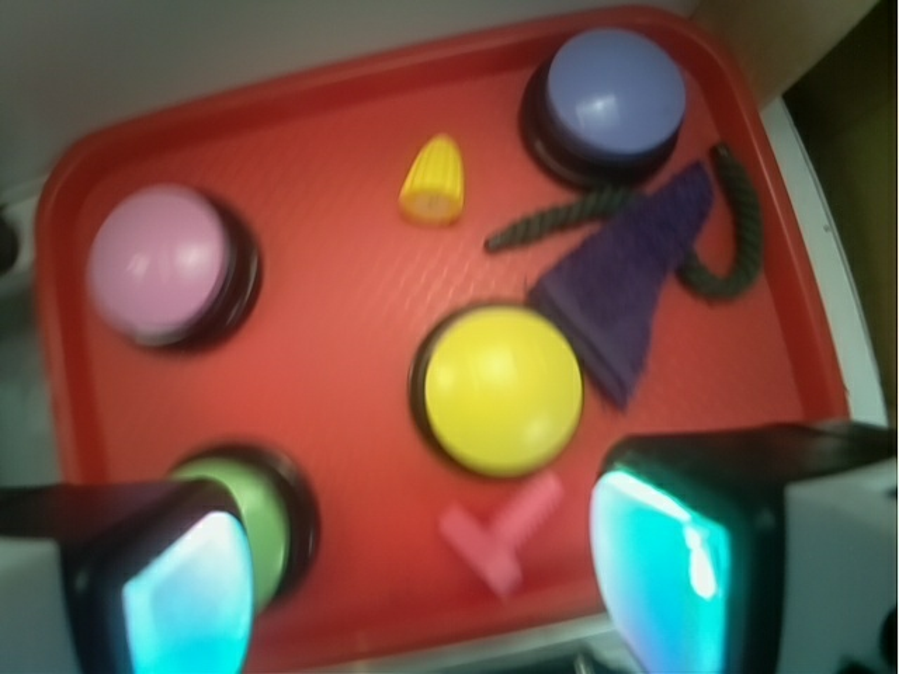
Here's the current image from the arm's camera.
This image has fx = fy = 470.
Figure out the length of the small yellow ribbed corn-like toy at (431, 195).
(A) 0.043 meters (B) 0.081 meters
A
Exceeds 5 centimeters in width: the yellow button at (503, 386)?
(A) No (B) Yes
B
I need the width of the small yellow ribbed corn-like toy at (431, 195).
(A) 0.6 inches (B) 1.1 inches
B
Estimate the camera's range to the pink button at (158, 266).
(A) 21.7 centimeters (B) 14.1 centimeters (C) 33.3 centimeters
A
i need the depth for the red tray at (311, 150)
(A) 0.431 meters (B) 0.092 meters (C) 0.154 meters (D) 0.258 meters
D
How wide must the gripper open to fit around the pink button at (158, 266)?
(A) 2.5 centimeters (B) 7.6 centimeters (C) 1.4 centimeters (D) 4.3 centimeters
B
